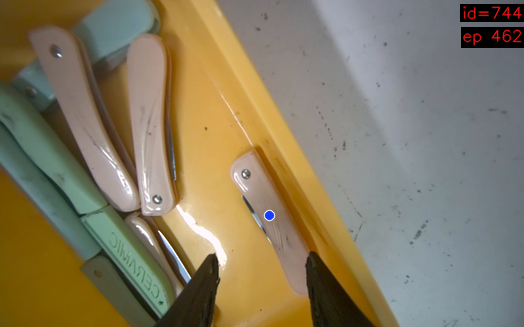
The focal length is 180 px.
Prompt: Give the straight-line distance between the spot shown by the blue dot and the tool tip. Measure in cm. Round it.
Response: 3 cm

